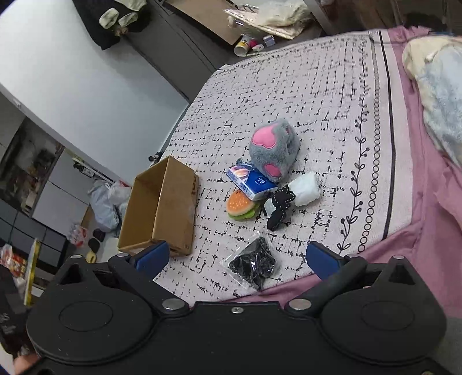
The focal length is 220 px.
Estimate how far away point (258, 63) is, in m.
0.65
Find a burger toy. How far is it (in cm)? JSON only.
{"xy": [240, 206], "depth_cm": 34.7}
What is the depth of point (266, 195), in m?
0.34
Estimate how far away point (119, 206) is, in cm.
149.7
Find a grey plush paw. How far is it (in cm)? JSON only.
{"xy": [274, 150], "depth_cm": 31.8}
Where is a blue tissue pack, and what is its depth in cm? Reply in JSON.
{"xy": [251, 182], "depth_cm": 33.5}
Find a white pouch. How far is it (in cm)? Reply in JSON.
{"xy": [305, 189], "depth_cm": 29.1}
